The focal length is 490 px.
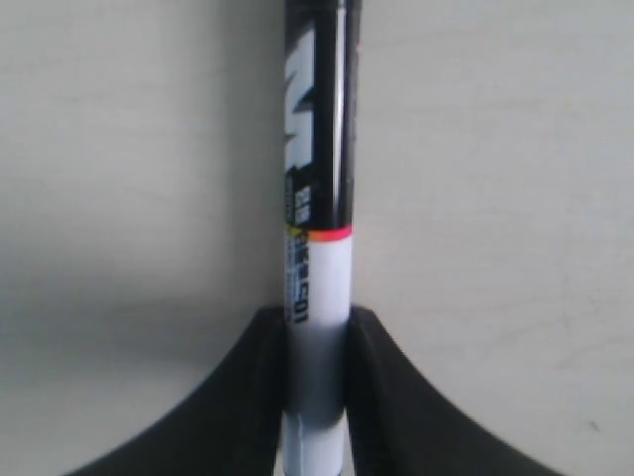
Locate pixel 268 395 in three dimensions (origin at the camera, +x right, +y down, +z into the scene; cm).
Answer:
(-0.8, 3.1, 8.4)

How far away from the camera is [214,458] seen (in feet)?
0.199

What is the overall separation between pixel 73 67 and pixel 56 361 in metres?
0.078

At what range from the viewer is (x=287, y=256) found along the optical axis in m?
0.103

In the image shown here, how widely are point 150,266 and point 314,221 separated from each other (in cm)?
5.1

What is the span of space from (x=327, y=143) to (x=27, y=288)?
0.300ft

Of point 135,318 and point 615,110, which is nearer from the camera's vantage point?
point 615,110

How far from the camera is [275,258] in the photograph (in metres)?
0.120

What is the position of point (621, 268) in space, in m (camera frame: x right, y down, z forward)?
(0.071, 0.012, 0.114)

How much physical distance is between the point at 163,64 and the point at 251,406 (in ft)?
0.245

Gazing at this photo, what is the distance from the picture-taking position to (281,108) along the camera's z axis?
0.359 feet

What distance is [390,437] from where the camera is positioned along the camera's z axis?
67 millimetres

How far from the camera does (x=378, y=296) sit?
121 mm

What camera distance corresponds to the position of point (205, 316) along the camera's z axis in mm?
127

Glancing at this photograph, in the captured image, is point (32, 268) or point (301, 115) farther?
point (32, 268)

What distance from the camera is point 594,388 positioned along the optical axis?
12.4 cm

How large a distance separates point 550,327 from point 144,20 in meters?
0.118

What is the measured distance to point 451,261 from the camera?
11.7 cm

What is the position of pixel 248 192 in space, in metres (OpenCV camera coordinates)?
(-0.016, -0.006, 0.116)

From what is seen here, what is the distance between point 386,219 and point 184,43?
60mm
